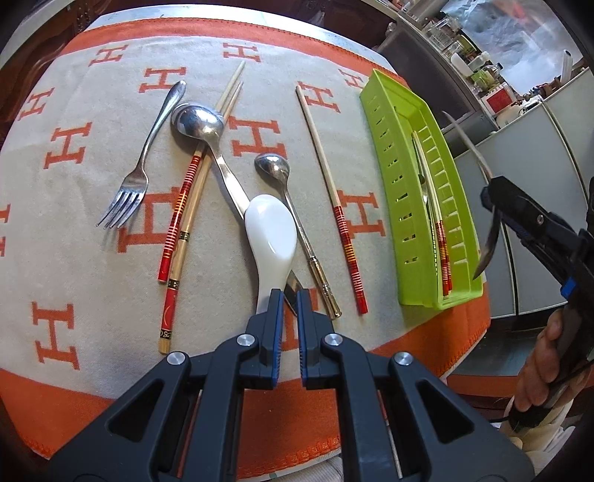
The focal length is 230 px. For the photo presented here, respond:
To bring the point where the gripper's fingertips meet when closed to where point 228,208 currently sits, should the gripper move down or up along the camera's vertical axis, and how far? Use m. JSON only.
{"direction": "up", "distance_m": 0.052}

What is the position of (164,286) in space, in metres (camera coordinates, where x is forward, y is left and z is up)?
(0.123, 0.078, -0.033)

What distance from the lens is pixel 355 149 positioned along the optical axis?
22.6 centimetres

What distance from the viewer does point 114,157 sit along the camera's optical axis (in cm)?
12.8

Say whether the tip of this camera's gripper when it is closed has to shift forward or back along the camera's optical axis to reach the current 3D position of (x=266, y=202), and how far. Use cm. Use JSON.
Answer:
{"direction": "forward", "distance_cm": 2.1}

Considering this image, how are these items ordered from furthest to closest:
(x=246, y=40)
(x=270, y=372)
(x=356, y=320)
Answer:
(x=246, y=40) → (x=356, y=320) → (x=270, y=372)

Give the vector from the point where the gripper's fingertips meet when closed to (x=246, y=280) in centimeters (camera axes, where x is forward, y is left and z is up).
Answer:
(1.5, 2.9, 0.3)

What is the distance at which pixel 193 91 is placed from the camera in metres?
0.171

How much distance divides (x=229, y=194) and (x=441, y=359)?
28.6 cm

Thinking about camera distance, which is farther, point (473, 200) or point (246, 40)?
point (473, 200)

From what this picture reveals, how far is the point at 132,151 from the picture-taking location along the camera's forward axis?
135mm

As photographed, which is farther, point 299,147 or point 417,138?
point 417,138

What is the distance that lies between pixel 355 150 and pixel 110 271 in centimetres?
24.4

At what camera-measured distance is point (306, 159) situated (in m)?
0.195

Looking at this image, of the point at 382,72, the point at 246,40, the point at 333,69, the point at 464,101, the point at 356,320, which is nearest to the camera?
the point at 356,320

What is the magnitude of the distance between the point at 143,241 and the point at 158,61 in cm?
20.4

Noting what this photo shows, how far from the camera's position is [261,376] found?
64mm

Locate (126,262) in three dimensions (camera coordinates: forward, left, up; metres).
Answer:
(0.116, 0.105, -0.019)

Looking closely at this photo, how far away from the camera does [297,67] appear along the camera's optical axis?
0.791ft

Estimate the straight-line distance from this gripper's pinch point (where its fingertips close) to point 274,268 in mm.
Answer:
17

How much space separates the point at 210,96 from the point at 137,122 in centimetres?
7.2

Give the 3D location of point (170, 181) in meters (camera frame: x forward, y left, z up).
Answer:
(0.143, 0.085, 0.037)

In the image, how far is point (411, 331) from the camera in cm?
18.7

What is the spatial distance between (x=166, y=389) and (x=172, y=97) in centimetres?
21.5

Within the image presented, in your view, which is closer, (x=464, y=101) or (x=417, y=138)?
(x=417, y=138)

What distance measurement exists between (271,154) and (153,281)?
13.1 cm

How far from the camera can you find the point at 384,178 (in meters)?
0.227
